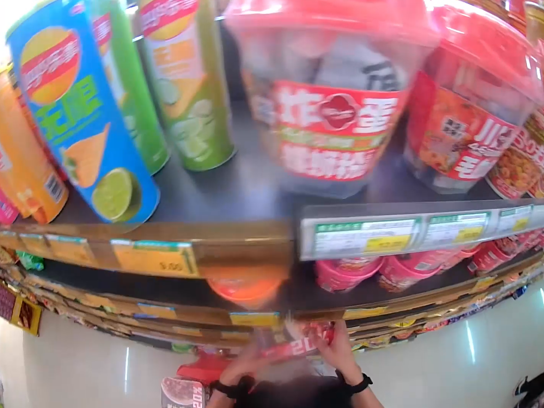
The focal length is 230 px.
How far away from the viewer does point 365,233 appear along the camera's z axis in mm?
162

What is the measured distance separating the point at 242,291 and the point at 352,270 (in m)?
0.155

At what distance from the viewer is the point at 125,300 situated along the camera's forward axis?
0.389 m

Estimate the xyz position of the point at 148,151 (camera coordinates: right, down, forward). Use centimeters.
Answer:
(-13.0, -5.5, 21.6)

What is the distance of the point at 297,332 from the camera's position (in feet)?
1.500

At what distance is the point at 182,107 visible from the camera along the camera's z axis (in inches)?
6.97

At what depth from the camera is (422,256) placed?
0.874ft

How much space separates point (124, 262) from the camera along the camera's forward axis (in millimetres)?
195

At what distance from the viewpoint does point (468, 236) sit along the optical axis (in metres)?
0.168

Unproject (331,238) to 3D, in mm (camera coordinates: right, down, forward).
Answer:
(43, 25, 165)

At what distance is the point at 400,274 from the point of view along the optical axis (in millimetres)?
322

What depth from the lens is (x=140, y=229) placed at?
0.195 m

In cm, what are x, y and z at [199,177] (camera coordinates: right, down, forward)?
(-7.8, -2.8, 24.1)
